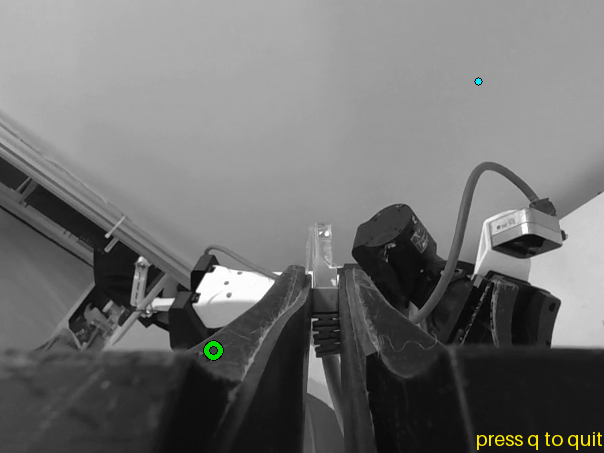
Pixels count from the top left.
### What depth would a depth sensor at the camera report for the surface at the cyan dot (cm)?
65.1 centimeters.

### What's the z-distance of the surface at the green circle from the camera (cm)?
7.7 centimeters.

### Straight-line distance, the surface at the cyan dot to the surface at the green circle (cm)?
68.8 centimeters.

